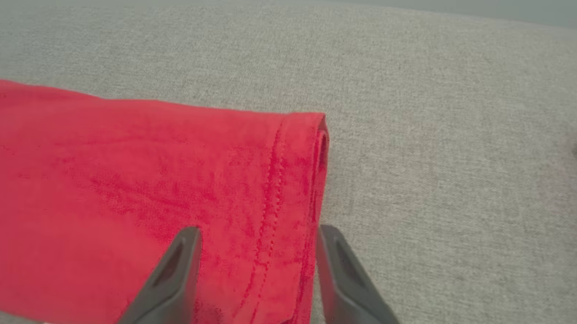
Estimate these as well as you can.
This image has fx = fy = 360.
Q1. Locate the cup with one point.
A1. Not in view.

Q2. What is the depth value of the stitched hem? Use m.
A2. 0.131

